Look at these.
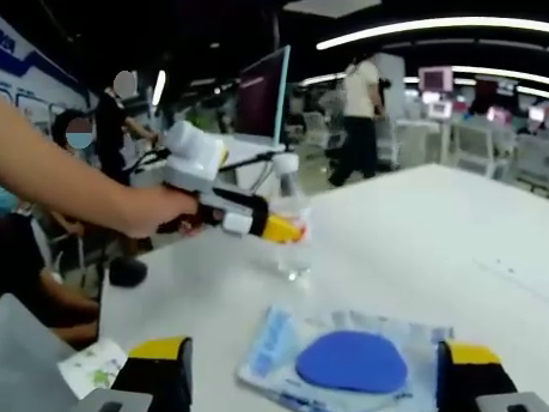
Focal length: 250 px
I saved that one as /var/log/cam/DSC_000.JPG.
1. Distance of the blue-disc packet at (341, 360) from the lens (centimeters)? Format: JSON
{"value_cm": 20.8}
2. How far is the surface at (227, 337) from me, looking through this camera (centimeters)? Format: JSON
{"value_cm": 27.2}
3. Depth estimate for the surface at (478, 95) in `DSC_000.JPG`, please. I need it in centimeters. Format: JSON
{"value_cm": 216.1}
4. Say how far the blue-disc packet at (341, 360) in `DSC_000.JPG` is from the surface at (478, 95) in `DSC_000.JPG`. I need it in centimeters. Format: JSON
{"value_cm": 347.1}
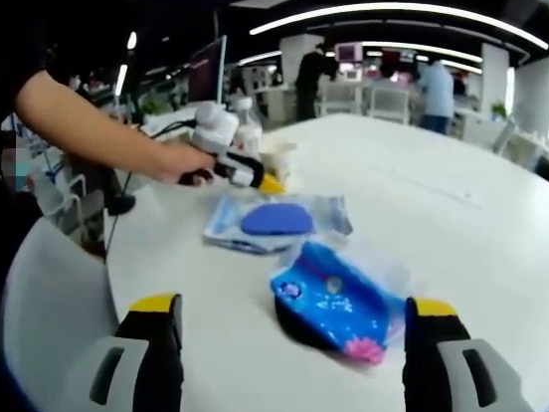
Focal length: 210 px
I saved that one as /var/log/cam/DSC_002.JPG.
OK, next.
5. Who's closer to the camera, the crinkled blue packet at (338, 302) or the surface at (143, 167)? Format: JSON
{"value": "crinkled blue packet at (338, 302)"}
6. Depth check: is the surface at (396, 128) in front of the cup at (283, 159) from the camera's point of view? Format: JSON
{"value": false}
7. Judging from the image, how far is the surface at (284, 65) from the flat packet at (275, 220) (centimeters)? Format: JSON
{"value_cm": 558.0}
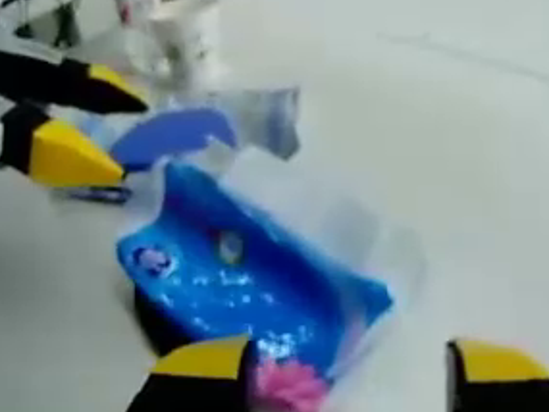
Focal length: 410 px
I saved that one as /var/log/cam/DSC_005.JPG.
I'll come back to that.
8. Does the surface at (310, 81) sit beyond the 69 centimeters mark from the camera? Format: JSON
{"value": false}
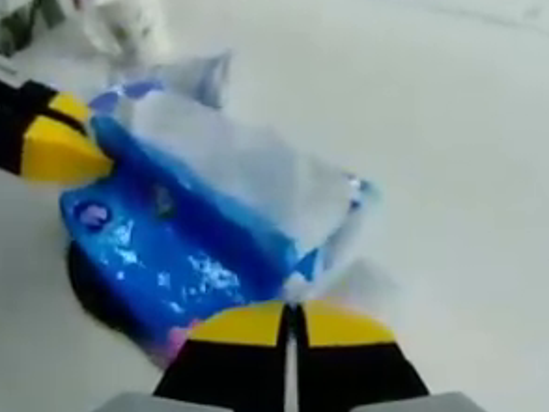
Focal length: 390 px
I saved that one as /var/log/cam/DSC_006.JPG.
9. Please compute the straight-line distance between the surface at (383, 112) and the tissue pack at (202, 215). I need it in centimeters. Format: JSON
{"value_cm": 16.4}
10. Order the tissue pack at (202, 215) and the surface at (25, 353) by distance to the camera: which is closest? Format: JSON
{"value": "tissue pack at (202, 215)"}
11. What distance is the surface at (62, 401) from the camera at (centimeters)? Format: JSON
{"value_cm": 17.7}
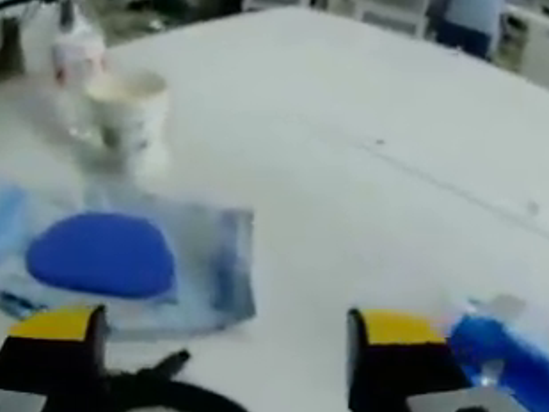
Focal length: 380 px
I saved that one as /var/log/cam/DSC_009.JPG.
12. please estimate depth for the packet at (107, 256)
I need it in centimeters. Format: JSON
{"value_cm": 24.1}
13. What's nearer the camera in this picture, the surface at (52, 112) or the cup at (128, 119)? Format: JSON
{"value": "cup at (128, 119)"}
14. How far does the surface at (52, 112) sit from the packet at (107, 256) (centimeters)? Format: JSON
{"value_cm": 27.3}
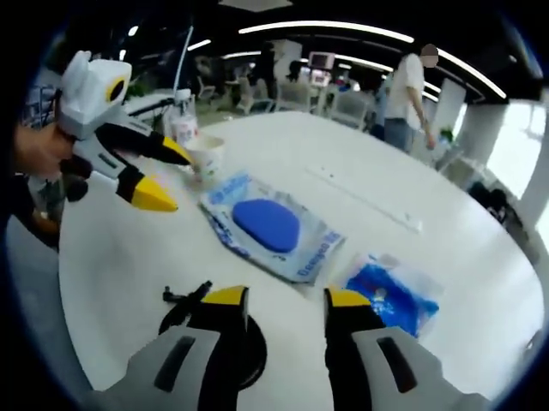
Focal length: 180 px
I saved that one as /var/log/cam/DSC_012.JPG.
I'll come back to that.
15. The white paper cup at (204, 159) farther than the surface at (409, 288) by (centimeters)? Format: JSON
{"value_cm": 10.6}
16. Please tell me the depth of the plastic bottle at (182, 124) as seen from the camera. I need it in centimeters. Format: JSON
{"value_cm": 28.5}
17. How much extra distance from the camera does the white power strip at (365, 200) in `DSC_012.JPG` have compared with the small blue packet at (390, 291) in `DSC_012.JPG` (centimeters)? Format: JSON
{"value_cm": 17.8}
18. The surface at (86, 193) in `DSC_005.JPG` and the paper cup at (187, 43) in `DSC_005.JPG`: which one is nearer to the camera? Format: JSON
{"value": "surface at (86, 193) in `DSC_005.JPG`"}
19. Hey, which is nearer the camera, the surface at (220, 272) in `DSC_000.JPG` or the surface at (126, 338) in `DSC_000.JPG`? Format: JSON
{"value": "surface at (126, 338) in `DSC_000.JPG`"}
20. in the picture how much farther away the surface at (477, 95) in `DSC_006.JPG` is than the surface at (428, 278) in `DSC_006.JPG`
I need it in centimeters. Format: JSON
{"value_cm": 6.9}
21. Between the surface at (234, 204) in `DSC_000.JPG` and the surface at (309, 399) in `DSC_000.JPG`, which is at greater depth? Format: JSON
{"value": "surface at (234, 204) in `DSC_000.JPG`"}
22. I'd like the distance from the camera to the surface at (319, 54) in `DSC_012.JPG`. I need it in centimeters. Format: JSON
{"value_cm": 236.6}
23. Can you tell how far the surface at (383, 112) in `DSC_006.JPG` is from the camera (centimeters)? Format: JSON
{"value_cm": 26.4}
